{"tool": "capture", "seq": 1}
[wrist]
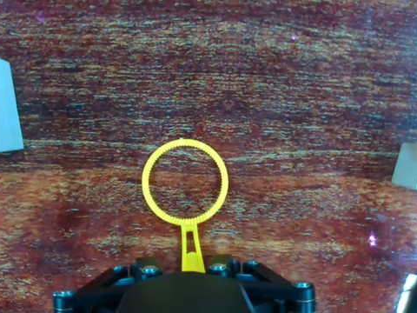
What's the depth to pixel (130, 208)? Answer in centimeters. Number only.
27.2
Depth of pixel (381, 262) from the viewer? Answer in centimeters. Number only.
29.1
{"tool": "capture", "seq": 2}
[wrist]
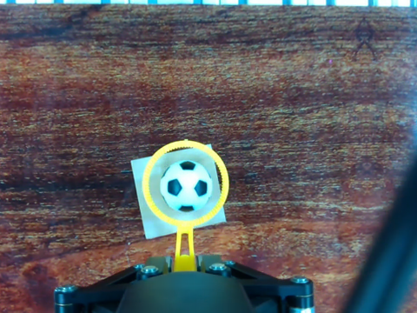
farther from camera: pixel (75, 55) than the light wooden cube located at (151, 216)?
Yes
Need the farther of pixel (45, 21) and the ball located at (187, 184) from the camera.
pixel (45, 21)
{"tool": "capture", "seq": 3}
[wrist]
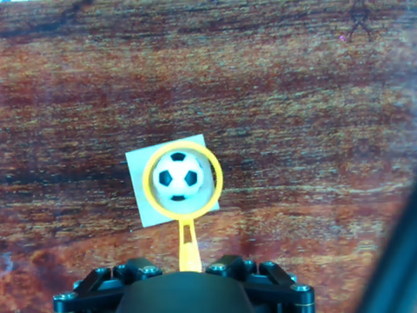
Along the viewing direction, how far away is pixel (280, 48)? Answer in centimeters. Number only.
35.2
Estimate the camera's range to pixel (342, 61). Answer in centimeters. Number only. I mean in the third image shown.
35.7
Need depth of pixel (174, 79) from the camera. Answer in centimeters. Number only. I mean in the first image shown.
26.9
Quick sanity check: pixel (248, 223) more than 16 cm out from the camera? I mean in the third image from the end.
Yes
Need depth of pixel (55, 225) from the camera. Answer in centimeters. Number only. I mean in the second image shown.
33.0
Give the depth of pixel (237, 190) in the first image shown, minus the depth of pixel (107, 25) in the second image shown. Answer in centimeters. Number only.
-5.9
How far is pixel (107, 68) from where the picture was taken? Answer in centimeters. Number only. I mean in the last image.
34.2
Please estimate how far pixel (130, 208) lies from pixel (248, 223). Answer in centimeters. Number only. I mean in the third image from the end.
8.4
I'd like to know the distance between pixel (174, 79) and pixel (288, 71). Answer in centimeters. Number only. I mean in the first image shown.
7.9
